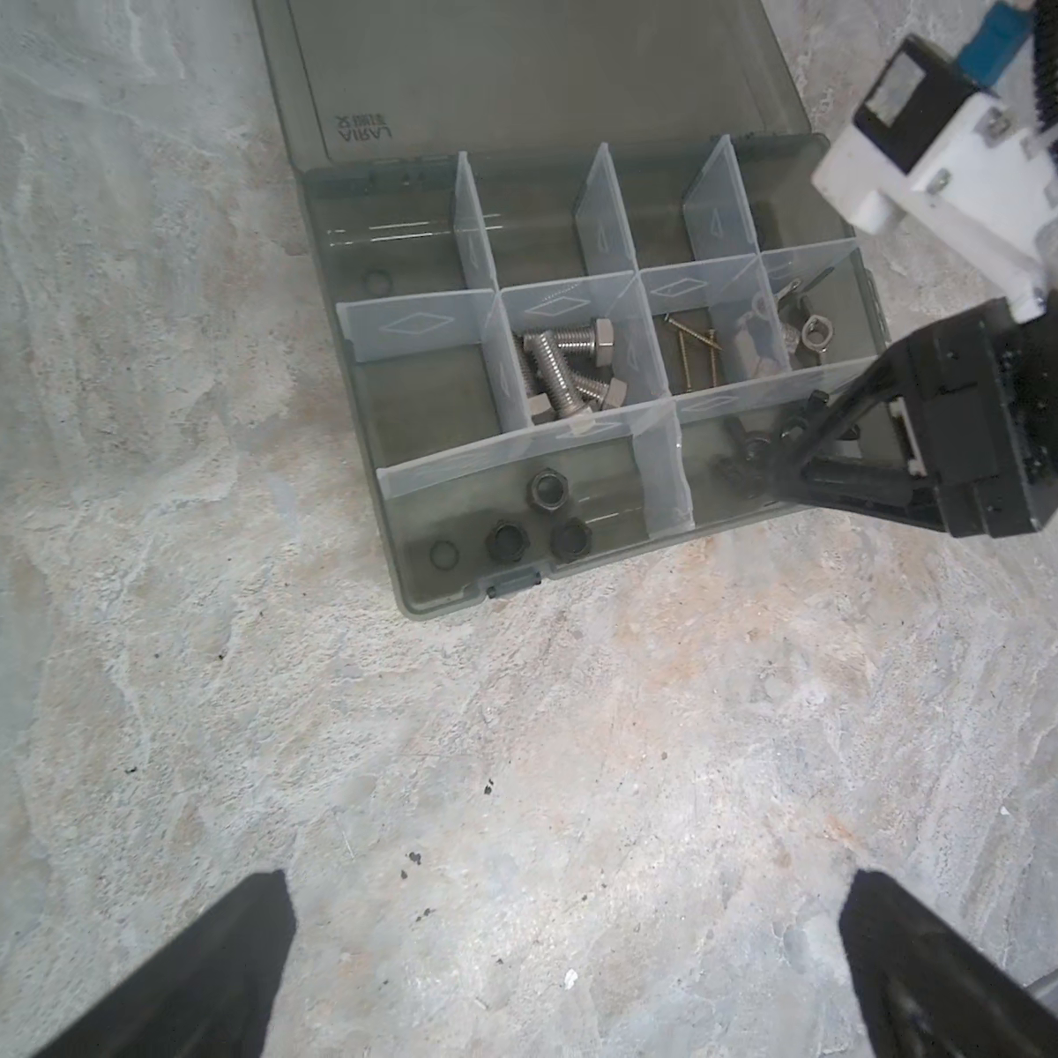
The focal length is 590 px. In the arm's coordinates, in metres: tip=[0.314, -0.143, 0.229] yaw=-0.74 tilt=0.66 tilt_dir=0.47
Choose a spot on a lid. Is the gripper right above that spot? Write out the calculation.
Lid: pixel (398, 78)
Going straight down, the gripper lands at: (446, 736)
Error right in the image: about -0.036 m
Error up in the image: about 0.341 m
Image right, in the arm's axes = (cos(yaw), sin(yaw)) = (cos(-0.74), sin(-0.74)) = (0.738, -0.674)
Image up, in the arm's axes = (-sin(yaw), cos(yaw)) = (0.674, 0.738)
Move = error right * image right + error up * image up = -0.036 * (0.738, -0.674) + 0.341 * (0.674, 0.738) = (0.203, 0.276) m
Goal = tip + move = (0.314, -0.143) + (0.203, 0.276) = (0.517, 0.133) m
Length of the move = sqrt(0.203^2 + 0.276^2) = 0.343 m
Lined up (within 0.02 m)? 0.343 >= 0.02, so no
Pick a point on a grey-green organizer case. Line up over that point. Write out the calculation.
Grey-green organizer case: pixel (569, 200)
Going straight down, the gripper lands at: (446, 736)
Error right in the image: about 0.059 m
Error up in the image: about 0.279 m
Image right, in the arm's axes = (cos(yaw), sin(yaw)) = (cos(-0.74), sin(-0.74)) = (0.738, -0.674)
Image up, in the arm's axes = (-sin(yaw), cos(yaw)) = (0.674, 0.738)
Move = error right * image right + error up * image up = 0.059 * (0.738, -0.674) + 0.279 * (0.674, 0.738) = (0.232, 0.166) m
Goal = tip + move = (0.314, -0.143) + (0.232, 0.166) = (0.546, 0.023) m
Length of the move = sqrt(0.232^2 + 0.166^2) = 0.285 m
Lined up already (within 0.02 m)? 0.285 >= 0.02, so no
